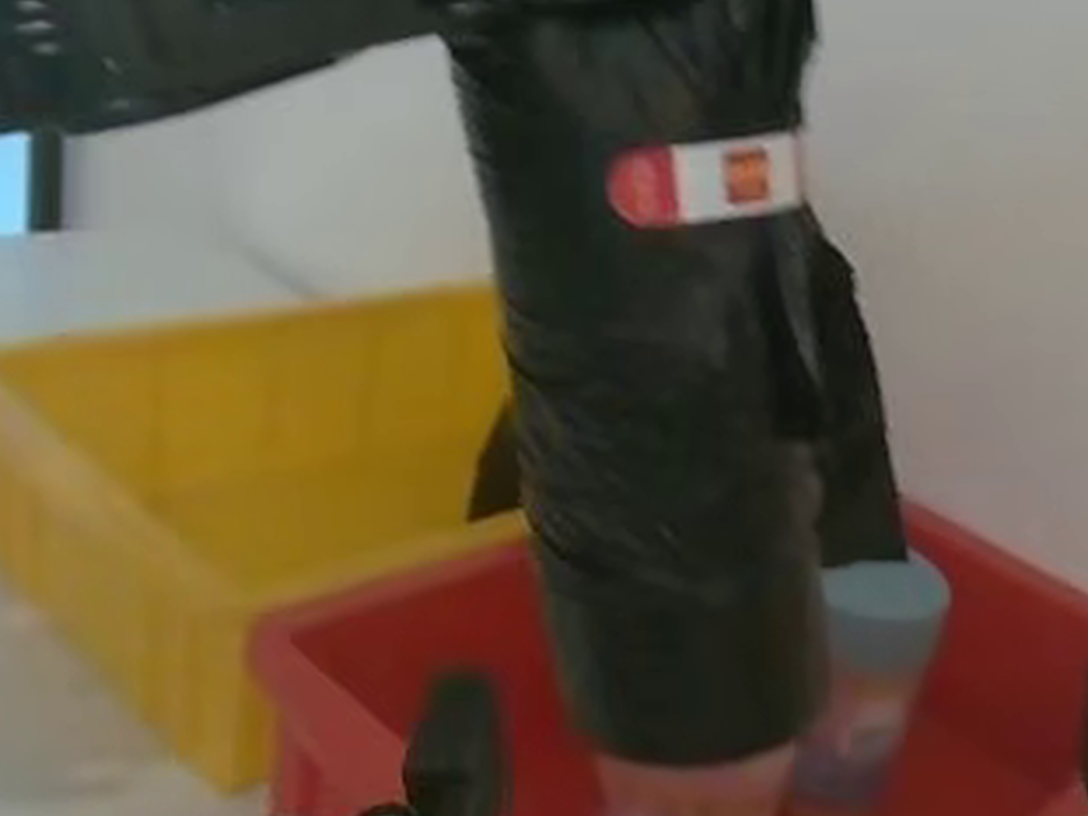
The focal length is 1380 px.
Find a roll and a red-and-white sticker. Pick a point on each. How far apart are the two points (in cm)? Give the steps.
Roll: at (648, 302), depth ~ 18.5 cm
Red-and-white sticker: at (708, 183), depth ~ 18.1 cm
Difference in the image plane ~ 1.7 cm
Depth difference = 18.5 - 18.1 = 0.4 cm
Straight-line distance = sqrt(difference in the image plane**2 + depth difference**2) = sqrt(1.7**2 + 0.4**2) = 1.7 cm
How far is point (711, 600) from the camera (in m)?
0.200
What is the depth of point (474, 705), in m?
0.165
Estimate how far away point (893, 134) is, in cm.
48.2
